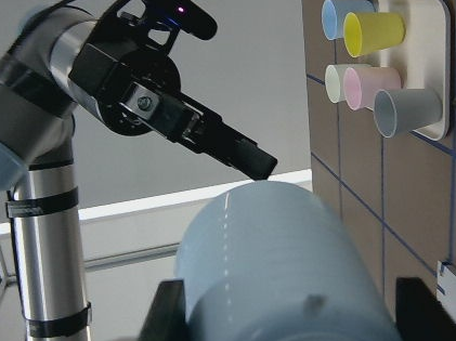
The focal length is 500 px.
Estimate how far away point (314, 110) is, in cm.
140.7
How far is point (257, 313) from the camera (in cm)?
12.8
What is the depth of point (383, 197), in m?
1.037
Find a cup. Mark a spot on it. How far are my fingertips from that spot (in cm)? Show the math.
Where the fingertips would meet: pixel (290, 302), depth ≈ 16.0 cm
Cup: pixel (404, 109), depth ≈ 75.2 cm
Forward = object depth − fingertip depth = 75.2 − 16.0 = 59.2 cm
Right of the fingertips ≈ 21.3 cm
Down from the fingertips ≈ -7.5 cm
Distance = √(forward² + right² + down²) = √(59.2² + 21.3² + (-7.5)²) = 63.4 cm
